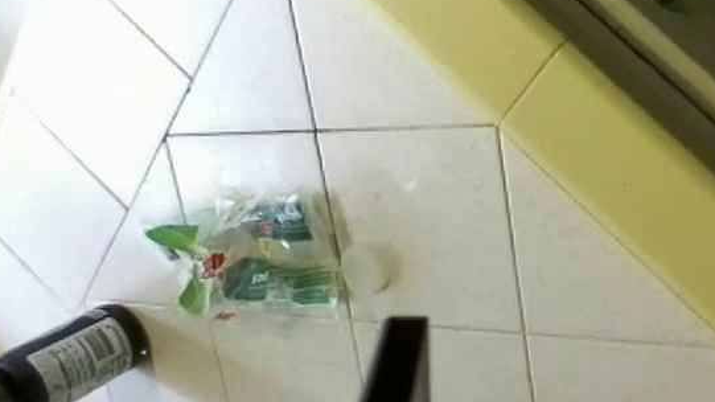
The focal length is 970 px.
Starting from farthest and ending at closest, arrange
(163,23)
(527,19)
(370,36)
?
(163,23) > (370,36) > (527,19)

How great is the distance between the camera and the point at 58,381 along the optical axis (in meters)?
0.597

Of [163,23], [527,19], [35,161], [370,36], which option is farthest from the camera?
[35,161]

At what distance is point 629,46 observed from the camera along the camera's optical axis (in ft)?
1.634

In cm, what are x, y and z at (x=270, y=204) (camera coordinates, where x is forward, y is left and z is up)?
(54.5, 4.6, -0.2)

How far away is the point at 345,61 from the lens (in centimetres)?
50.0

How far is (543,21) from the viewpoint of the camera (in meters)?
0.439

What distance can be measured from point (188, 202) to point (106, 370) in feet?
0.403

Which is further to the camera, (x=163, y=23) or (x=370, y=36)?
(x=163, y=23)

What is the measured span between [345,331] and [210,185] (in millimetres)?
115

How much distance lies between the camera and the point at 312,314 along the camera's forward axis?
22.26 inches

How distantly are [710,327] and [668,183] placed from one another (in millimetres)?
71

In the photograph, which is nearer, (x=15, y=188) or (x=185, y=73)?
(x=185, y=73)

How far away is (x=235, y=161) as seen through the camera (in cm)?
56.3

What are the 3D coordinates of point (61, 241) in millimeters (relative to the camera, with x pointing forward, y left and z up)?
(673, 191, -28)

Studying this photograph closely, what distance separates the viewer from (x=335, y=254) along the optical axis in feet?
1.763

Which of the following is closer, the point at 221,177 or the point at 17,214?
the point at 221,177

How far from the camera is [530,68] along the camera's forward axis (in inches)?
17.39

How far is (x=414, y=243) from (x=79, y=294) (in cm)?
27.6

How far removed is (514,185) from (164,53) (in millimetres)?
222

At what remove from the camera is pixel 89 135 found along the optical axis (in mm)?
625

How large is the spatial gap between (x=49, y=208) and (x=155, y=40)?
16.2 centimetres

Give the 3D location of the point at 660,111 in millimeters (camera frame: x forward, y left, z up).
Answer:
(441, -141, 42)
